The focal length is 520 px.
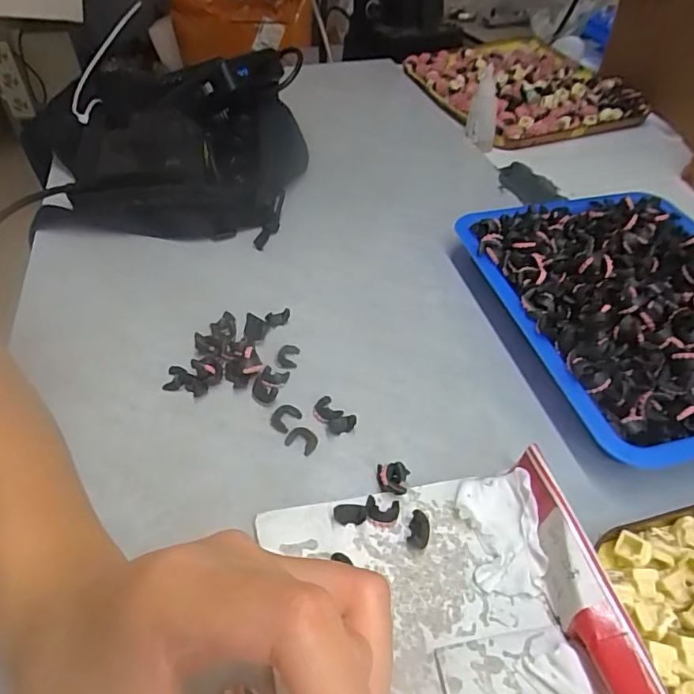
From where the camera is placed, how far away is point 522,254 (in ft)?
1.084

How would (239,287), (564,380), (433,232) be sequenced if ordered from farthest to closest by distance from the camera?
1. (433,232)
2. (239,287)
3. (564,380)

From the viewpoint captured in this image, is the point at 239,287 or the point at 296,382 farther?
the point at 239,287

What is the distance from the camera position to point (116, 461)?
265 millimetres

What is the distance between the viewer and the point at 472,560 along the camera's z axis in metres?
0.230

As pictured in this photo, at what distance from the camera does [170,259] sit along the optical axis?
1.256ft

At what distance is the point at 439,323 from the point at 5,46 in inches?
89.60

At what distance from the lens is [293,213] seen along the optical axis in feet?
1.401

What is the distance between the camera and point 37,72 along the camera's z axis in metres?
1.935

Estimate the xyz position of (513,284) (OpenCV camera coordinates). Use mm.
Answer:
(104, -39, 321)

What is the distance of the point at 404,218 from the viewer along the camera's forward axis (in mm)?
420

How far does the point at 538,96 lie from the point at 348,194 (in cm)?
25.9

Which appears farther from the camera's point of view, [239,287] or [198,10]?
[198,10]

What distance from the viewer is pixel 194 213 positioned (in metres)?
0.389

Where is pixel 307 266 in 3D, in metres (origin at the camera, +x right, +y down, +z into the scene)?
(-0.029, -0.059, 0.380)

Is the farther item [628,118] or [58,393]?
[628,118]

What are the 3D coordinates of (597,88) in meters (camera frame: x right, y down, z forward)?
(0.272, -0.280, 0.558)

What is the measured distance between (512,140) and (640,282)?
0.879 ft

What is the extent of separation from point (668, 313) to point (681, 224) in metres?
0.105

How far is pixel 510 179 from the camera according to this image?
18.40 inches

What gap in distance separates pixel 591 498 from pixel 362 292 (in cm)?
19.0

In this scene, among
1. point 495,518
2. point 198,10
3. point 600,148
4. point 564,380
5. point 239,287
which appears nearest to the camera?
point 495,518

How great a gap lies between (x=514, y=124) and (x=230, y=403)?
0.423 m
